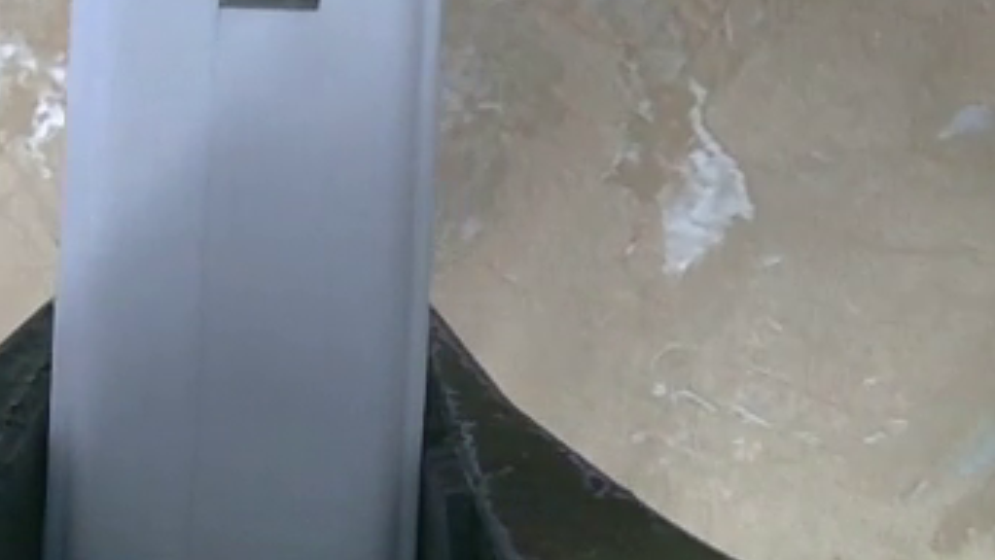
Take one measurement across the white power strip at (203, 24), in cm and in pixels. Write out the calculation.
Real size ≈ 2.9 cm
Edge pixels: (73, 18), (435, 36)
Size in pixels = √((435 - 73)² + (36 - 18)²) = 362 px
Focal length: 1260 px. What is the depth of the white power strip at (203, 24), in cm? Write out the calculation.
Distance = focal length · real size / size in pixels = 1260 · 2.9 / 362 = 10.1 cm
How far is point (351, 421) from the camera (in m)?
0.099
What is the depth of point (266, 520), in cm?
9.8
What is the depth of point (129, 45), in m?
0.100
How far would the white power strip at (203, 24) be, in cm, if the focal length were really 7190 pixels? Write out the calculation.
Distance = focal length · real size / size in pixels = 7190 · 2.9 / 362 = 57.6 cm
